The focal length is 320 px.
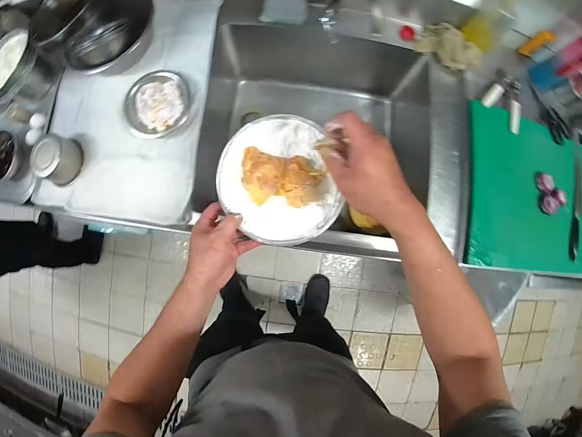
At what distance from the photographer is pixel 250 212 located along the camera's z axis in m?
0.507

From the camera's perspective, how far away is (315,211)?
1.711ft

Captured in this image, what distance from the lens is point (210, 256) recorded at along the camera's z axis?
445 millimetres

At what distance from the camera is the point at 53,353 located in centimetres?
162.3

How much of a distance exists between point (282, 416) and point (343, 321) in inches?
53.14

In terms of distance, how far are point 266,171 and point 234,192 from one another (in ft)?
0.211

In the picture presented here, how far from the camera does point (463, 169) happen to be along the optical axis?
0.672 metres

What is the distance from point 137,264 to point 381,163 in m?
1.552

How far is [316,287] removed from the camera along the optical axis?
151.9cm

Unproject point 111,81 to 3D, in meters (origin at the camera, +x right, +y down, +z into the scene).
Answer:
(-0.432, -0.340, 0.641)

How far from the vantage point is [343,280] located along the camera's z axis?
1578mm

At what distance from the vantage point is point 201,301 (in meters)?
0.439

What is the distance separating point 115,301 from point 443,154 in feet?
5.613

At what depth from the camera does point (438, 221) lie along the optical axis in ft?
2.156

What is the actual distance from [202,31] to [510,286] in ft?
4.425

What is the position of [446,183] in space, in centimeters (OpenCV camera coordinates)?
(35.6, -7.8, 66.6)

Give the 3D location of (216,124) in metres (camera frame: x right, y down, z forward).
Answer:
(-0.235, -0.304, 0.982)
